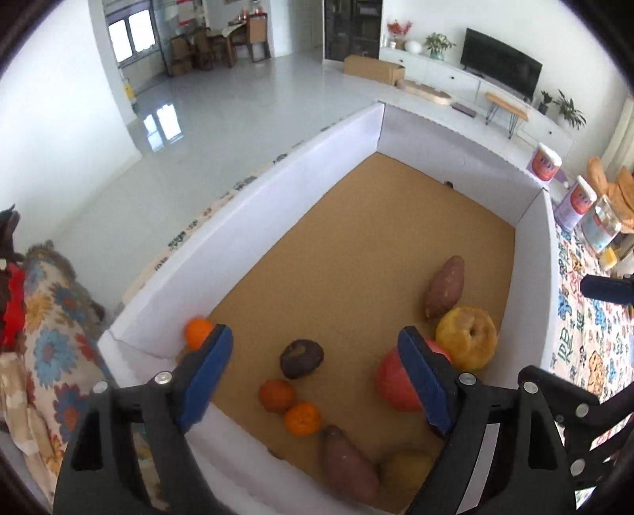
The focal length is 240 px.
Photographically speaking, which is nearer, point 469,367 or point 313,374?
point 469,367

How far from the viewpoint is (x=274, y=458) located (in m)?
0.153

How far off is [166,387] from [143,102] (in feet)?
13.227

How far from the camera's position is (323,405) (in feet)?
0.637

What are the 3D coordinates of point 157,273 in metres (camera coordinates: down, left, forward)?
(0.009, 0.129, 0.171)

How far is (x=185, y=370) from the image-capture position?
7.3 centimetres

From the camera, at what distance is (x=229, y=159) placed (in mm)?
1281

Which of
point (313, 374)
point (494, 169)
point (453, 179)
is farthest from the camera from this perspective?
point (453, 179)

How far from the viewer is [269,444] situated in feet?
0.564

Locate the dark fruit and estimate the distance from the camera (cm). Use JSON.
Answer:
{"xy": [302, 357], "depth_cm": 18.9}

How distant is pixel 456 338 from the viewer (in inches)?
6.88

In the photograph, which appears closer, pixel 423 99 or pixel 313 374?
pixel 313 374

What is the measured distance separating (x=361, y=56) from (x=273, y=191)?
3.146 metres

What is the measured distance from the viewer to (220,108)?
1733 millimetres

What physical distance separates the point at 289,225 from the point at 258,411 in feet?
0.676

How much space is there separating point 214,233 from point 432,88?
2835 millimetres

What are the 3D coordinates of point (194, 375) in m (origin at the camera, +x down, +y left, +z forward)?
(0.039, 0.041, 0.071)

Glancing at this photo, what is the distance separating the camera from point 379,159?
38.6cm
